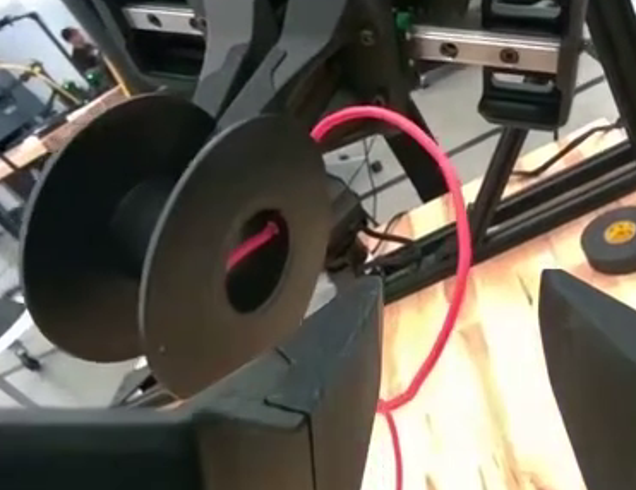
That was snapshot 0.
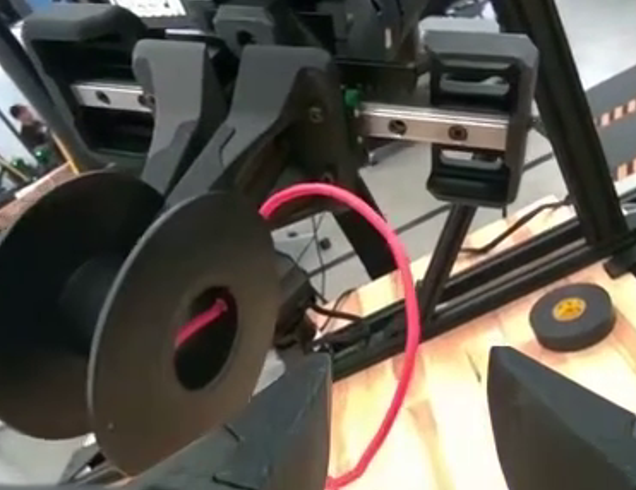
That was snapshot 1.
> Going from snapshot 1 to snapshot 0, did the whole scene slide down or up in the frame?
up
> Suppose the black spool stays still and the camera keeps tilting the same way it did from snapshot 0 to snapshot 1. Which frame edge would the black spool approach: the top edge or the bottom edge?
the bottom edge
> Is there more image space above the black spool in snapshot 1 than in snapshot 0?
yes
